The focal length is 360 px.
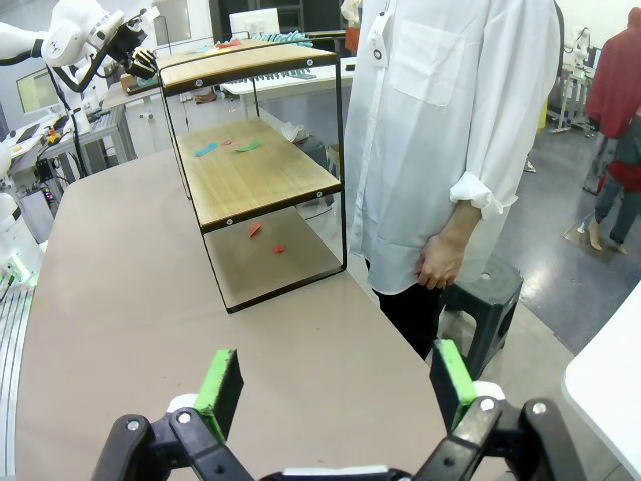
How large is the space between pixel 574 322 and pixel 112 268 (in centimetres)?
186.8

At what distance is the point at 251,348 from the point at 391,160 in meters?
0.389

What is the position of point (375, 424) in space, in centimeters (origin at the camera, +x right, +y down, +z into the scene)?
(6.3, 20.4, 38.6)

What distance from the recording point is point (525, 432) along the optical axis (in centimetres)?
7.8

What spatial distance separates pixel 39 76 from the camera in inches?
83.51

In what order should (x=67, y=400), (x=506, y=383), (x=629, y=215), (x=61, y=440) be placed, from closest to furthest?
(x=61, y=440)
(x=67, y=400)
(x=506, y=383)
(x=629, y=215)

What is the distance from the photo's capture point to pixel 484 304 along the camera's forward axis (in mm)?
1090

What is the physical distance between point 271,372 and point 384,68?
1.705 feet

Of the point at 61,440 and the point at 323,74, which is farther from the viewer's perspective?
the point at 323,74

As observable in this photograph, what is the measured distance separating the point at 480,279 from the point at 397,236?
639mm

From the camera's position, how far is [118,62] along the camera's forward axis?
2.166ft

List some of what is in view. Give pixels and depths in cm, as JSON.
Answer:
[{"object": "dark stool", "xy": [481, 302], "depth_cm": 109.2}, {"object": "white coat", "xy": [451, 150], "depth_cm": 54.5}]

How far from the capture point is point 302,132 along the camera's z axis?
2283 millimetres

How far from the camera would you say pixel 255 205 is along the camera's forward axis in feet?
1.537

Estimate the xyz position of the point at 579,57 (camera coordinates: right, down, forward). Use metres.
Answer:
(3.007, -2.232, 2.998)

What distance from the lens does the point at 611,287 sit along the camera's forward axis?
5.169 ft

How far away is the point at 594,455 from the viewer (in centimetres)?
90.4

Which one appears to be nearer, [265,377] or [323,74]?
[265,377]
